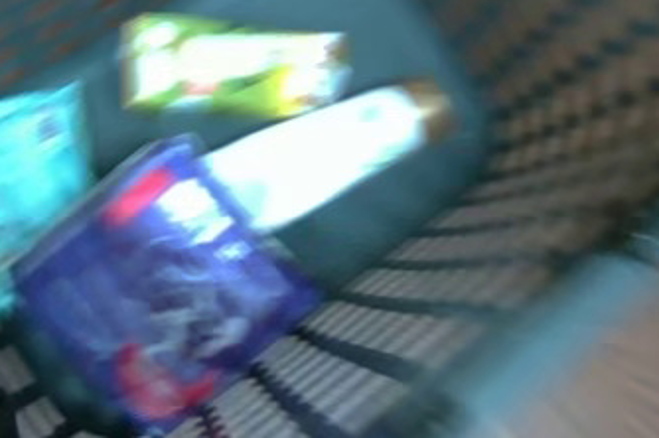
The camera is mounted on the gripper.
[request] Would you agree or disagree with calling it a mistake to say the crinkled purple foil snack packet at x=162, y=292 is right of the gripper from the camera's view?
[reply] agree
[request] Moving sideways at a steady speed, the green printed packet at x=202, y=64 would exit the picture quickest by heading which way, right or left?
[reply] left
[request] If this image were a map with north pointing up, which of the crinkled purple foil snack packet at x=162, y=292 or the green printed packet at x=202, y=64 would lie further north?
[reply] the green printed packet
